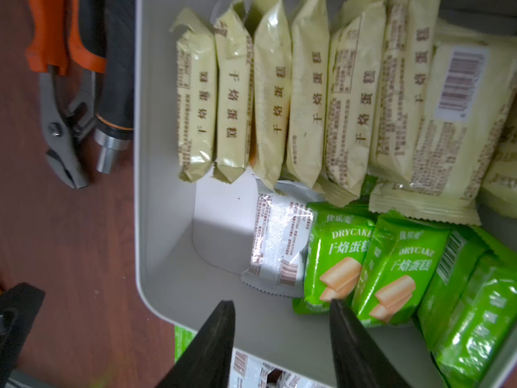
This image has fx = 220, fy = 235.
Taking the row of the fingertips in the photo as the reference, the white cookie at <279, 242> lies above it.
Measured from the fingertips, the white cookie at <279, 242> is 67 millimeters away.
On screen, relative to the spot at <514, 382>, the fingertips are higher.
